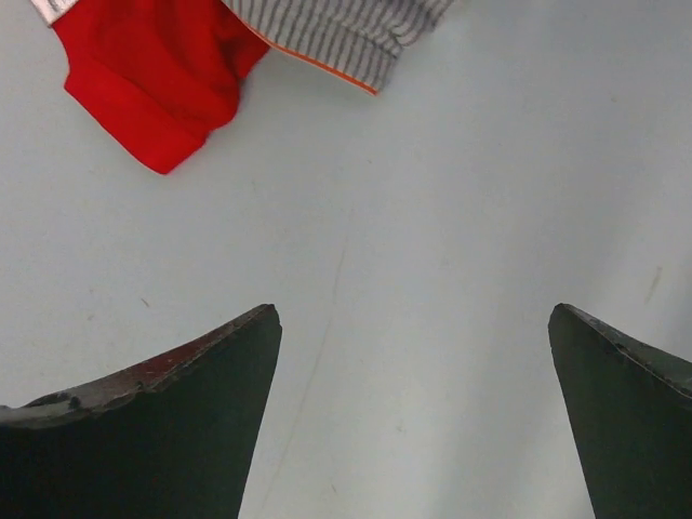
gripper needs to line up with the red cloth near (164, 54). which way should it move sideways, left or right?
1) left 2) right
1
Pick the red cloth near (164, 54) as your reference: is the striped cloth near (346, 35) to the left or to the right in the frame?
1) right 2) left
1
